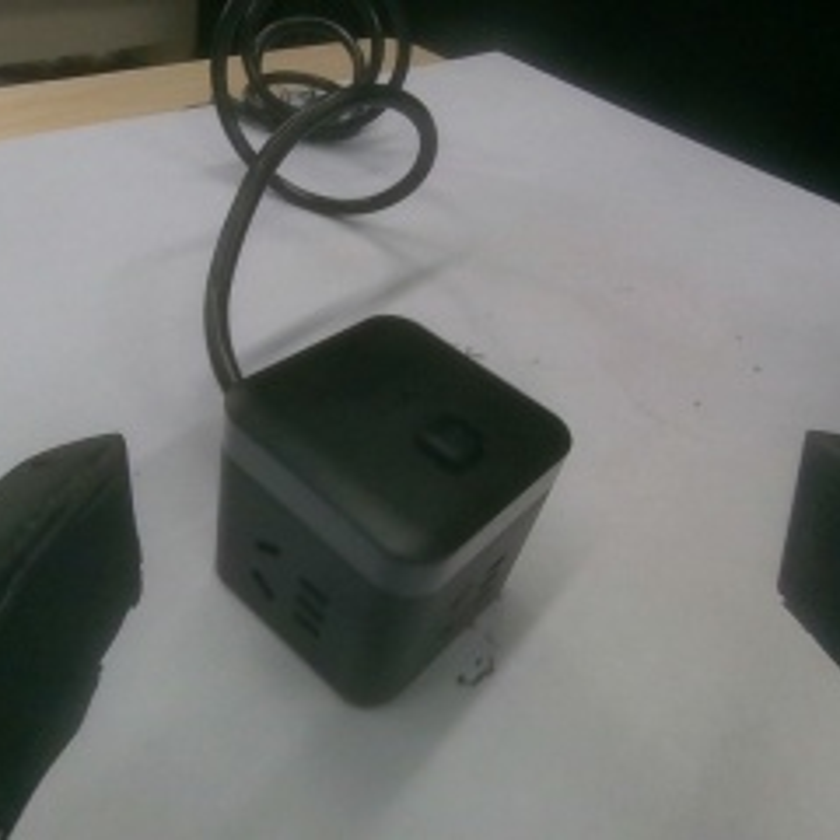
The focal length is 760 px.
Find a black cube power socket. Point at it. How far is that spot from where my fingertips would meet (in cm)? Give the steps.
Where the fingertips would meet: at (450, 470), depth ≈ 11.4 cm
Black cube power socket: at (393, 460), depth ≈ 15.1 cm
Forward = object depth - fingertip depth = 15.1 - 11.4 = 3.7 cm
Right of the fingertips ≈ -0.8 cm
Down from the fingertips ≈ 0.0 cm
Straight-line distance = sqrt(forward^2 + right^2 + down^2) = sqrt(3.7^2 + (-0.8)^2 + 0.0^2) = 3.8 cm
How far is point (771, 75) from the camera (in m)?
0.64
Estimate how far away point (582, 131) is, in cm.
47.7
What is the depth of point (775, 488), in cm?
25.8
